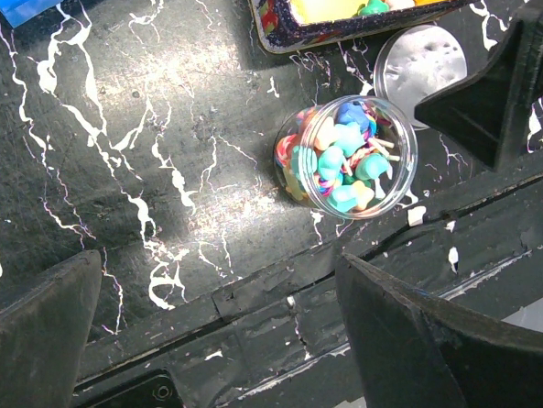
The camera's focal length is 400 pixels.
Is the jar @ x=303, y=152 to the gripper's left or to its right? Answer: right
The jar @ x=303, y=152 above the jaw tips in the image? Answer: yes
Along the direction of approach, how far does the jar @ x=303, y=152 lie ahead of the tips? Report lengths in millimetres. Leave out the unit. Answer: 117
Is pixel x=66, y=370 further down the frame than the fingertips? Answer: yes
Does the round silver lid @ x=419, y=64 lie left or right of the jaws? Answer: right
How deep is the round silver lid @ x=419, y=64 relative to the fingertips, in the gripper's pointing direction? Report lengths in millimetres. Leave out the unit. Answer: 220
